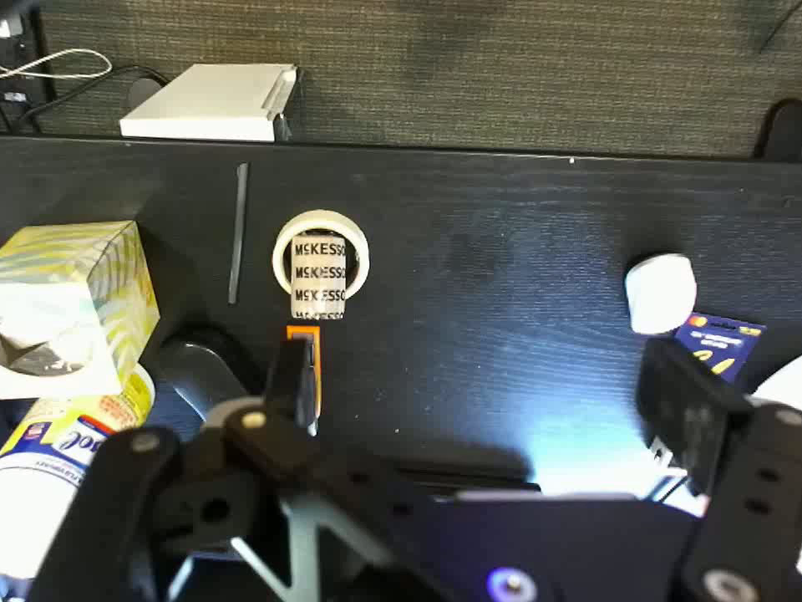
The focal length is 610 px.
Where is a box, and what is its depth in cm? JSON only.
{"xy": [57, 298], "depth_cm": 49.6}
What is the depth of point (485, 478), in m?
0.778
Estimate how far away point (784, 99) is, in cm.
127.1
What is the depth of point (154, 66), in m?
1.226
